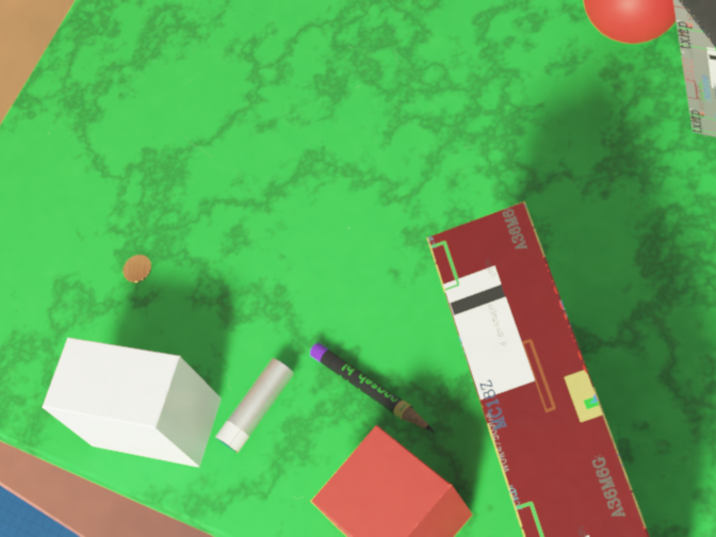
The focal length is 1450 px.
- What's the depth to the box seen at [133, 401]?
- 91.0 centimeters
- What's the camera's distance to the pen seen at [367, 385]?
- 94.4 centimeters
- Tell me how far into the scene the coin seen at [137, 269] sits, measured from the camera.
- 104.5 centimeters
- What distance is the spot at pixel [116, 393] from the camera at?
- 91.6 centimeters
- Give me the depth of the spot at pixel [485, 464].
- 91.0 centimeters
